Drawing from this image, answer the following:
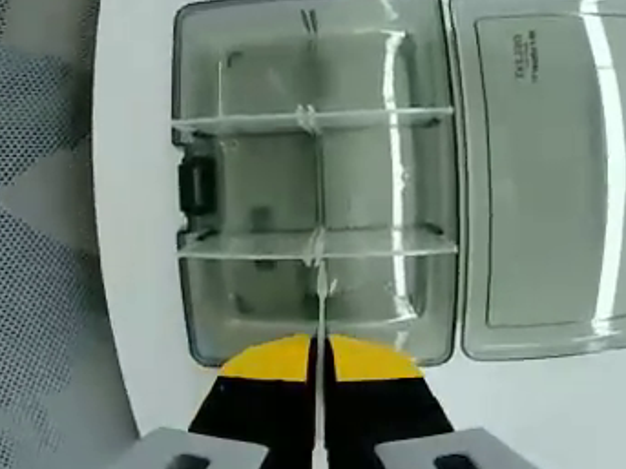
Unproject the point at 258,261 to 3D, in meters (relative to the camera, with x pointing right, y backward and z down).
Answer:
(-0.029, -0.203, 0.015)

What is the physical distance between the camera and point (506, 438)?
0.696ft

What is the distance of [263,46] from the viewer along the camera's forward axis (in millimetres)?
184

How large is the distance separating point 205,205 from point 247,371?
0.333 feet

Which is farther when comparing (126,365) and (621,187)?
(126,365)

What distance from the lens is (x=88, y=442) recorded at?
21.2 cm

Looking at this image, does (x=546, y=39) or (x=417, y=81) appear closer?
(x=546, y=39)

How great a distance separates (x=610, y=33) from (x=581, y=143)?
53 mm

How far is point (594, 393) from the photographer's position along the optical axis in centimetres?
20.3

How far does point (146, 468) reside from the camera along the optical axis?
0.05m

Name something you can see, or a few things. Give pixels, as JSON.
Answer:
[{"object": "open clear fixture box", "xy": [311, 177]}, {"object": "thin clear divider", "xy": [322, 302]}]

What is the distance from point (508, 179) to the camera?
0.15 meters

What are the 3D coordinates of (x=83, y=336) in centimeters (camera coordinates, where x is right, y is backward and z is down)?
(-15.7, -22.8, 7.8)

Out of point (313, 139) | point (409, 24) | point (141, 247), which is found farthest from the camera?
point (141, 247)

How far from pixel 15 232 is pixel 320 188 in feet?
0.63

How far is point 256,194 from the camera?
0.20 meters

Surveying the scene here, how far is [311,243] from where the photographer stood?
178mm

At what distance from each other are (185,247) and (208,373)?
0.10 m
